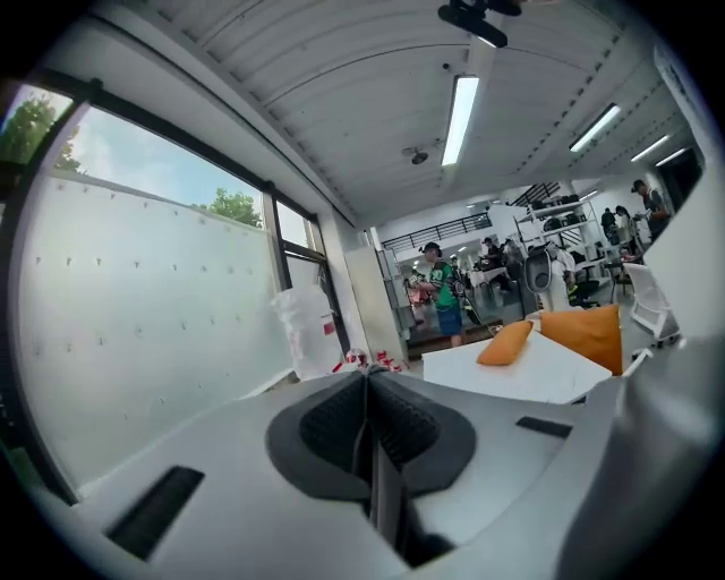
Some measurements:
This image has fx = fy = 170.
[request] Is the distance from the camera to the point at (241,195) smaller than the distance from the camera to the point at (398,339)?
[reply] yes
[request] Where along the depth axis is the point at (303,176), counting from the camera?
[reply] roughly 1.55 m
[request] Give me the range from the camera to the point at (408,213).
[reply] roughly 3.02 m
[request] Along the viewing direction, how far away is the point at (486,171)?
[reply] roughly 2.33 m
